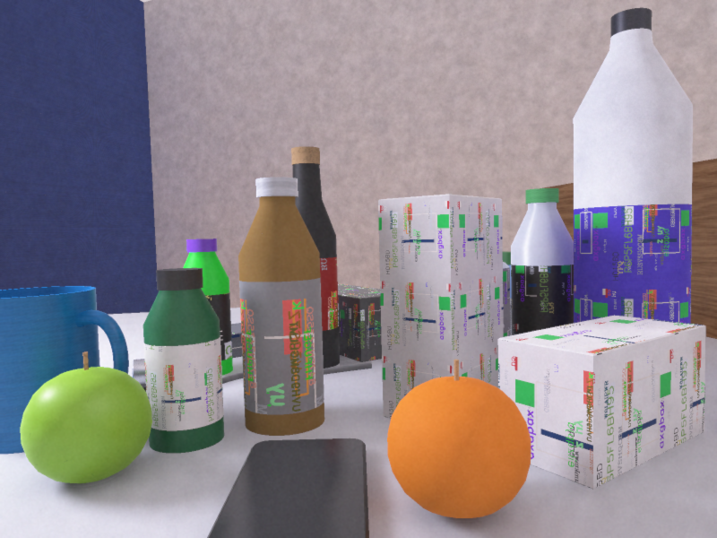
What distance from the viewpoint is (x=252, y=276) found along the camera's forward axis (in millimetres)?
378

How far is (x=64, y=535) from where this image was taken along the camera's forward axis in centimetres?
25.8

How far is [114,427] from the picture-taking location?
29.8 centimetres

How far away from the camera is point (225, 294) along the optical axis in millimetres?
555

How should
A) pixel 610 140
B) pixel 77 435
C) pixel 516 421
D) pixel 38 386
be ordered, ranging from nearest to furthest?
1. pixel 516 421
2. pixel 77 435
3. pixel 38 386
4. pixel 610 140

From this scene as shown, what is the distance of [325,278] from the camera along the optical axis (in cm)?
56.6

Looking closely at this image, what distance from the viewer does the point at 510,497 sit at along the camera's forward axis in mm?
250

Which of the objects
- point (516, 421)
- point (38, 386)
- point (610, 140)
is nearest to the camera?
point (516, 421)

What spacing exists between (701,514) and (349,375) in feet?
1.074

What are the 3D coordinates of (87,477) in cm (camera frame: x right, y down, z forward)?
(-14.8, 11.4, 29.9)

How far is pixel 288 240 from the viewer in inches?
14.89

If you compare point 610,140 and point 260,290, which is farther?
point 610,140

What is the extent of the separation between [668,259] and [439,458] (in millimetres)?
280

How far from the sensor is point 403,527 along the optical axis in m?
0.257

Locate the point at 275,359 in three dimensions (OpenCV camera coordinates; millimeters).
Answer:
(-57, 62, 377)

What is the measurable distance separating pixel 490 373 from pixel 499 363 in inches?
3.52

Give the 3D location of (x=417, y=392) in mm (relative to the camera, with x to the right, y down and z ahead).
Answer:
(29, 61, 269)

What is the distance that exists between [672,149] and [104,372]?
423mm

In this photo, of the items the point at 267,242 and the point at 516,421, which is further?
the point at 267,242

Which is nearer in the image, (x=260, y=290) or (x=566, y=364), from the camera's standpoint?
(x=566, y=364)

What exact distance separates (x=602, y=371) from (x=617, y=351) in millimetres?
17

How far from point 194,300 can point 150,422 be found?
8.1 cm

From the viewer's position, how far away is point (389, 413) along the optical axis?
1.343 ft
